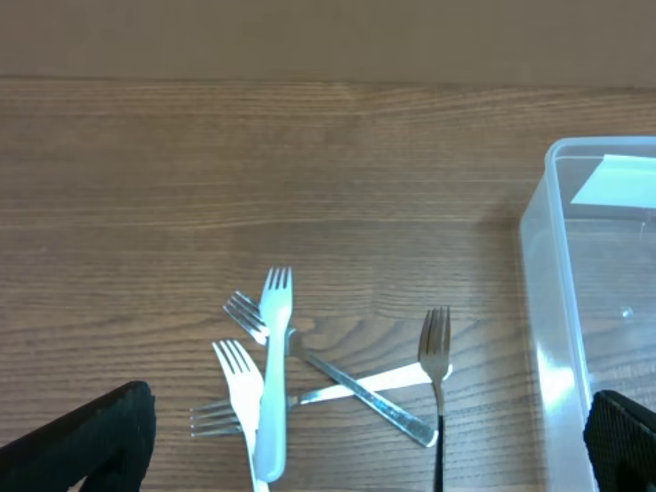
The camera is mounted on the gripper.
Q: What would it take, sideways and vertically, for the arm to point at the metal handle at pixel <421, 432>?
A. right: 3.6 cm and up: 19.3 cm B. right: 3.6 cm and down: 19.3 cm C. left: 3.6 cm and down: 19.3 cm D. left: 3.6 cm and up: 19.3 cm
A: B. right: 3.6 cm and down: 19.3 cm
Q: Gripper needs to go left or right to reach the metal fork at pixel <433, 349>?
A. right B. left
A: A. right
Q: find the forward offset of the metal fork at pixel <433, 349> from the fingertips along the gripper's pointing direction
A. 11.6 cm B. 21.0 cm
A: B. 21.0 cm
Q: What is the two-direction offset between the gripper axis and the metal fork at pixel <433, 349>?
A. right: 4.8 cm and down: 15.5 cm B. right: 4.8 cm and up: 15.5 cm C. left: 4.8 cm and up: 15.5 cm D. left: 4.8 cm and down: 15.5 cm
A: A. right: 4.8 cm and down: 15.5 cm
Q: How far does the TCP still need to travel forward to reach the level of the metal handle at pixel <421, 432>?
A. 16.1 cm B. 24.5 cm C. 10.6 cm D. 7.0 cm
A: A. 16.1 cm
